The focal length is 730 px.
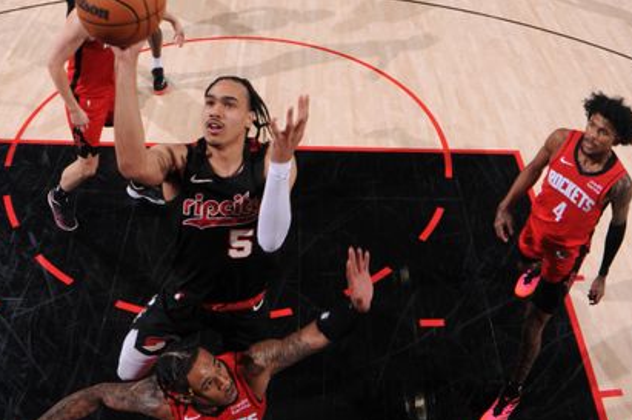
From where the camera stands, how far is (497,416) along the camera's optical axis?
4045mm

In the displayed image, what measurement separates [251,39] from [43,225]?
317 centimetres

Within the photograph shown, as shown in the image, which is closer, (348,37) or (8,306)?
(8,306)

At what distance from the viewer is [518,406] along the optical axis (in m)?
4.18

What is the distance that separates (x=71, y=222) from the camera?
489 cm

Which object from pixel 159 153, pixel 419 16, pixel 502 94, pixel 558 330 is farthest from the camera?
pixel 419 16

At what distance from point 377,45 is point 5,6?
4.12 metres

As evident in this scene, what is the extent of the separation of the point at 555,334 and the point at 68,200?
10.6 feet

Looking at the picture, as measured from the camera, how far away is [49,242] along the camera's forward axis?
4.88m

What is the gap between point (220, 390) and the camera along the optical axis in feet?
9.46

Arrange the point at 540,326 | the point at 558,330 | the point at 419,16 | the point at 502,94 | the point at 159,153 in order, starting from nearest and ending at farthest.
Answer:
the point at 159,153 → the point at 540,326 → the point at 558,330 → the point at 502,94 → the point at 419,16

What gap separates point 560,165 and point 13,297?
3.32m

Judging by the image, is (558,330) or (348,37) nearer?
(558,330)

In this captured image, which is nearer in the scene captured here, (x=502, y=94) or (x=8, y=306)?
(x=8, y=306)

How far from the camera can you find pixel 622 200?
375cm

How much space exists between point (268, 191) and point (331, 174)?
2.79 metres

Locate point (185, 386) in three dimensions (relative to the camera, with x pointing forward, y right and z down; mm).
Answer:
(2840, -505, 670)

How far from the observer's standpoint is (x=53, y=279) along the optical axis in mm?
4650

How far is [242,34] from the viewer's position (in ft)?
24.0

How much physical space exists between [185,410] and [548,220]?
2.08 meters

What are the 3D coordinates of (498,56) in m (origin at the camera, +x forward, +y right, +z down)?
(7.23, 1.80, -1.53)

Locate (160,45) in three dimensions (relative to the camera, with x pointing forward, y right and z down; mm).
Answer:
(6175, -1358, -1438)

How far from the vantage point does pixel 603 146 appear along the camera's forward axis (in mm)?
3662
